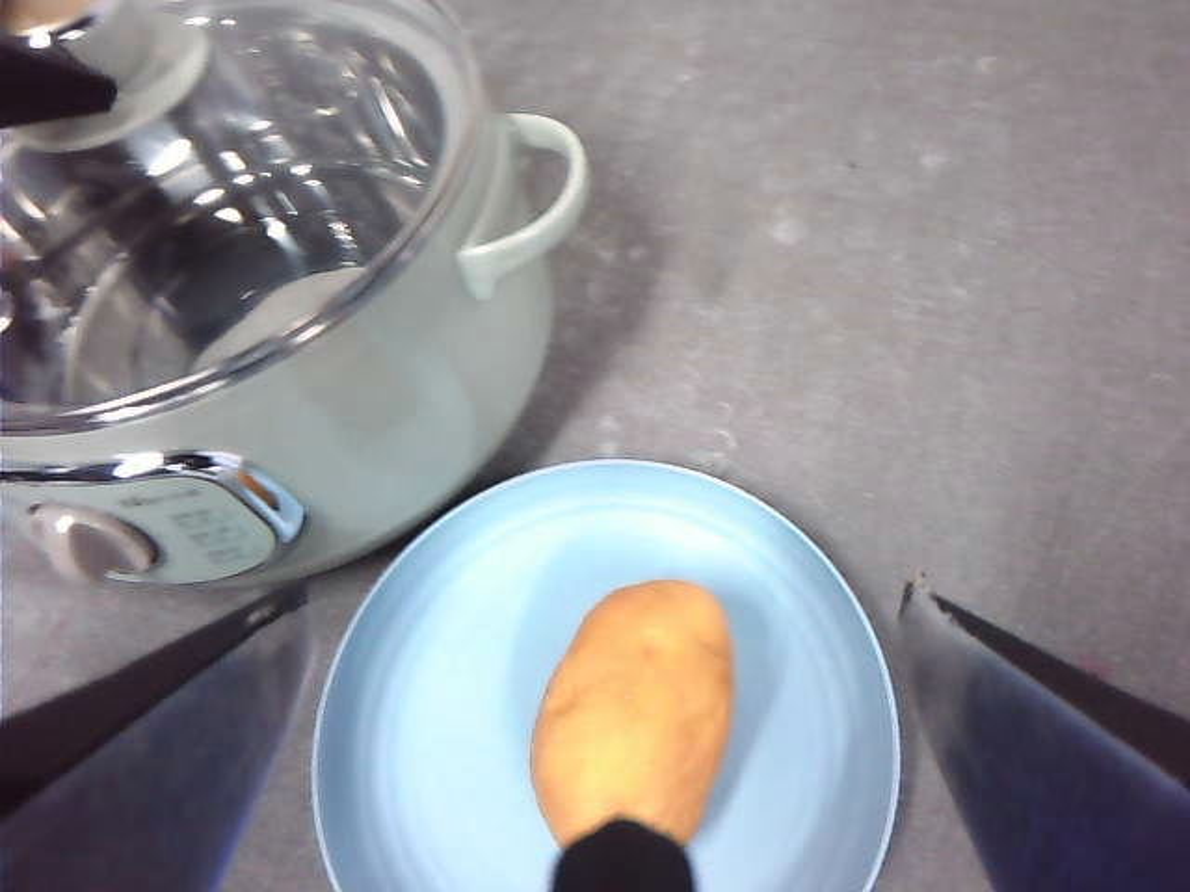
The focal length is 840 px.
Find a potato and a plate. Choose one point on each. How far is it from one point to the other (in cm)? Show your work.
Potato: pixel (636, 707), depth ≈ 25.5 cm
Plate: pixel (445, 669), depth ≈ 32.5 cm
Gap across the image ≈ 7.2 cm
Depth gap = 32.5 - 25.5 = 7.0 cm
Total distance = √(gap across the image² + depth gap²) = √(7.2² + 7.0²) = 10.0 cm
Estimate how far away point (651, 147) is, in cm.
47.3
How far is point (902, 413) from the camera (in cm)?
36.2
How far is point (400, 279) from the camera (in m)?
0.26
